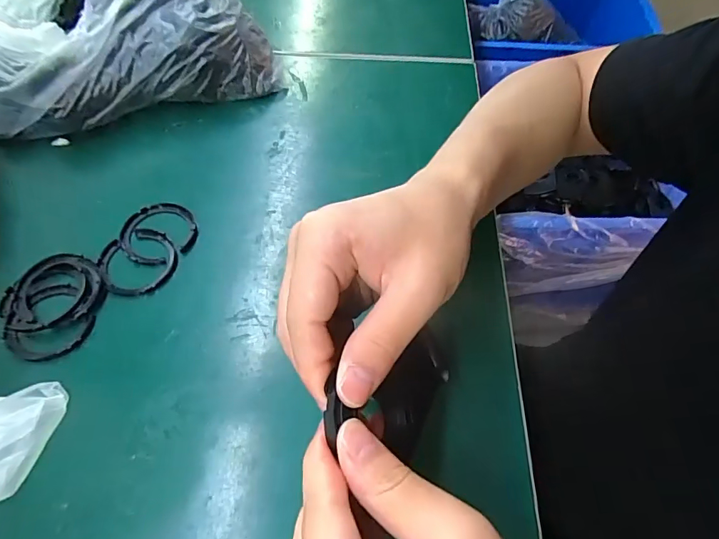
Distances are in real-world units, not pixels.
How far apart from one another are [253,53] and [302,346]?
11.88 inches

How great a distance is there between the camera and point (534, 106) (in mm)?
299

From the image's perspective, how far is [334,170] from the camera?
1.186 ft

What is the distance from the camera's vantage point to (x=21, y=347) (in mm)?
282

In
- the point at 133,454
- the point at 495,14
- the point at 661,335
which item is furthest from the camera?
the point at 495,14

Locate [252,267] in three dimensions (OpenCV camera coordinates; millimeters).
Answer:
(-73, -2, 314)

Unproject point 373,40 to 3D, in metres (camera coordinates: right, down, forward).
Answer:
(0.014, -0.224, 0.436)

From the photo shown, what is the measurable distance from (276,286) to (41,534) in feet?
0.580

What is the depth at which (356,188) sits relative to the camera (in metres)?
0.353

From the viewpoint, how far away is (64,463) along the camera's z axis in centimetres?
24.9

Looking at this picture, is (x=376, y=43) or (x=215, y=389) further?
(x=376, y=43)

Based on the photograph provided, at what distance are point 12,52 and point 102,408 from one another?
26.4cm

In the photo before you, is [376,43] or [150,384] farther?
[376,43]

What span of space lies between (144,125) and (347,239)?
282 mm

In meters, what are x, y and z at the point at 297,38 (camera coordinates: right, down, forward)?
(-0.061, -0.230, 0.448)

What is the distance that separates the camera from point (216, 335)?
289mm

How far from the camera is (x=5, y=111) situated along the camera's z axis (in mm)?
329

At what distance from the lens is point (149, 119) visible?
0.382 meters

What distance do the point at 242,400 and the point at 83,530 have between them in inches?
3.81

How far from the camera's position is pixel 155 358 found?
28.0cm

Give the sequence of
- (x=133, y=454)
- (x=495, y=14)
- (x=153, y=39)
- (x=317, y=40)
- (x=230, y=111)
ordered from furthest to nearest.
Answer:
(x=495, y=14), (x=317, y=40), (x=230, y=111), (x=153, y=39), (x=133, y=454)

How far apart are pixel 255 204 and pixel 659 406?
32.7 cm

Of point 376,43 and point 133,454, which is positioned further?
point 376,43
